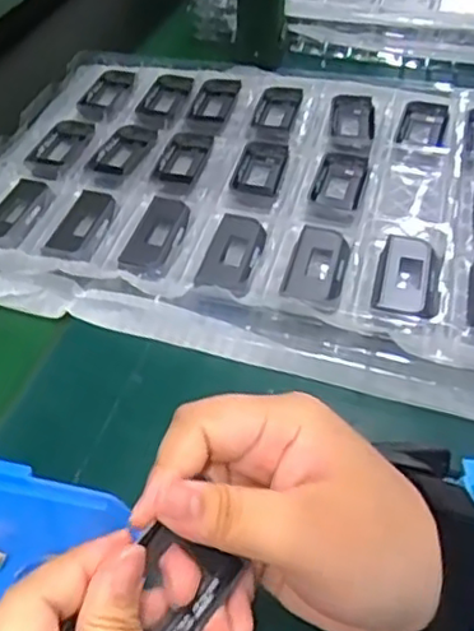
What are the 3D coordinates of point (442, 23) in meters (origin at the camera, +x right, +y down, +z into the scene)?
(0.203, -0.288, 0.698)

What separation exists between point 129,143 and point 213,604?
433 mm

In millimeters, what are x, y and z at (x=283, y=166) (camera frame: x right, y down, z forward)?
(38, -122, 578)

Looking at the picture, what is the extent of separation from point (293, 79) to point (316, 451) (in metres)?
0.468

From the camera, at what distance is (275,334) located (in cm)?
46.5

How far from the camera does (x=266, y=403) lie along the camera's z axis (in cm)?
28.6

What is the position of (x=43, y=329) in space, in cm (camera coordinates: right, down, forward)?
(-13.6, 1.0, 49.4)

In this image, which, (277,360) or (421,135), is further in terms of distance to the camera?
(421,135)

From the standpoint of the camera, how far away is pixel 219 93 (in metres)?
0.658

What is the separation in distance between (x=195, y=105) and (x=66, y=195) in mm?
155

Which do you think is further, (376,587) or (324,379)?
(324,379)

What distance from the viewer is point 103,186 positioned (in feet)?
1.841

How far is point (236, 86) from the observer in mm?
657

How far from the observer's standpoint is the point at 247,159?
0.583 metres

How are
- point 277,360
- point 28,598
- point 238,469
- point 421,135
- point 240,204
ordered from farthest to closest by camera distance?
point 421,135
point 240,204
point 277,360
point 238,469
point 28,598

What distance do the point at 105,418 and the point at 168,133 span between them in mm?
280

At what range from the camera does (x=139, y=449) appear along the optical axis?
41.8 centimetres

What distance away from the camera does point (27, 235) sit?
1.683 ft

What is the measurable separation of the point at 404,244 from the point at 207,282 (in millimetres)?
143

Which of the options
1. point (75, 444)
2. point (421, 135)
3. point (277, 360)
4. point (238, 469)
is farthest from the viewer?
point (421, 135)

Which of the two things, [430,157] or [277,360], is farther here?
[430,157]

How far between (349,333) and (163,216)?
0.165m

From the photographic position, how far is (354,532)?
0.841ft
